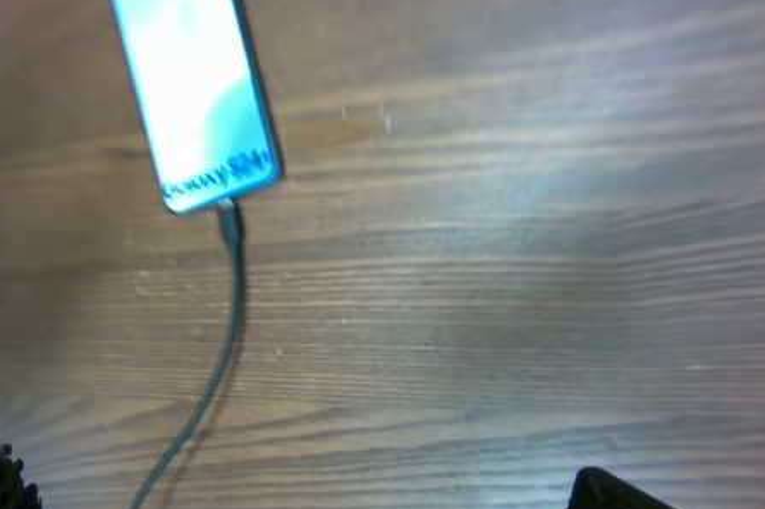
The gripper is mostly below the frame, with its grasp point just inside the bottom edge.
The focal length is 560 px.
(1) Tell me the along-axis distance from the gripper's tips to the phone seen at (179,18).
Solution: 25.8 centimeters
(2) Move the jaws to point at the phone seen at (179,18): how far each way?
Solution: 7.1 centimeters left and 8.0 centimeters up
